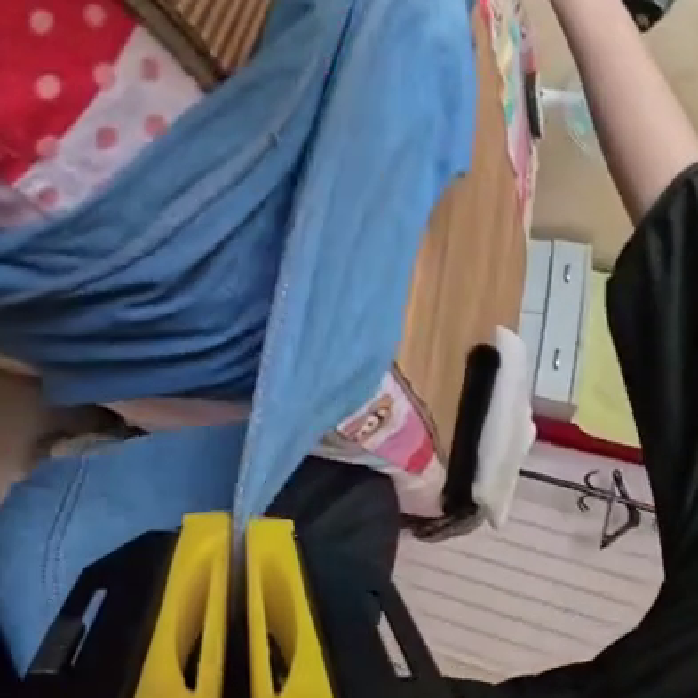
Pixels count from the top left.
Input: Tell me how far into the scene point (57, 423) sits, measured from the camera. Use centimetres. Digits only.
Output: 97.4
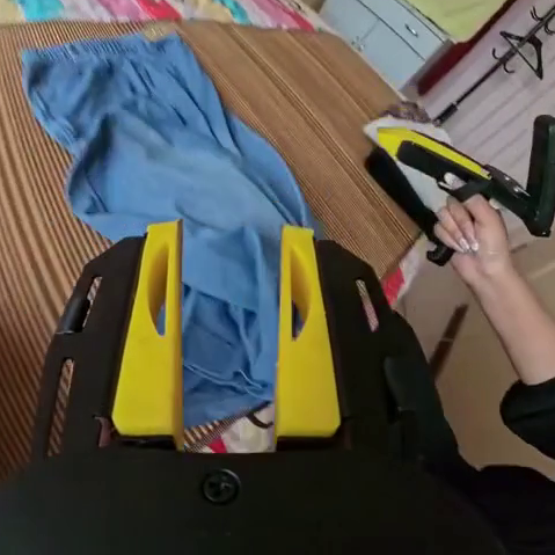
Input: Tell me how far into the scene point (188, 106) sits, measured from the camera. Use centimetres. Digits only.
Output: 63.4
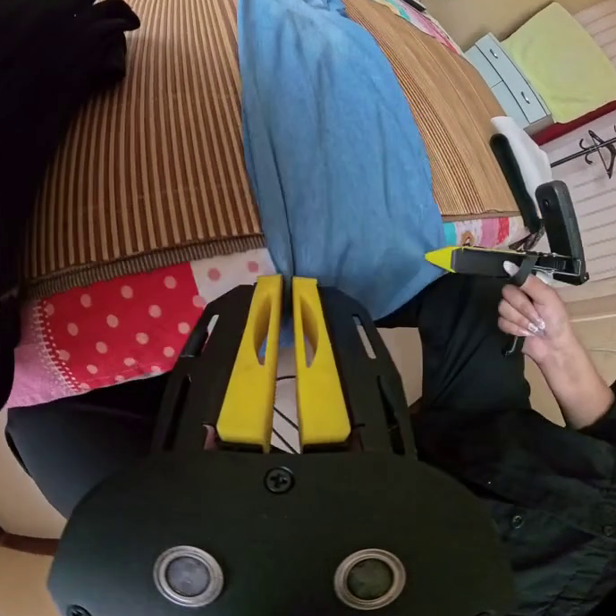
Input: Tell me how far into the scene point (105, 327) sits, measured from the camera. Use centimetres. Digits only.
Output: 16.1
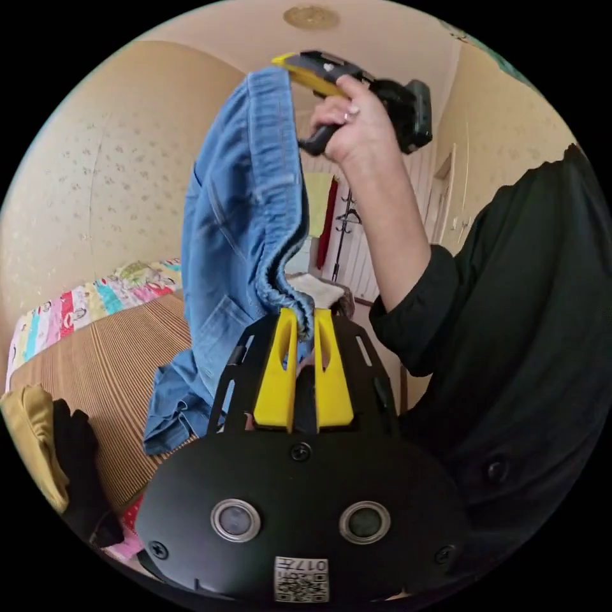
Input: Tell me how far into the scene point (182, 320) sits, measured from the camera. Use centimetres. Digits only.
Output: 83.2
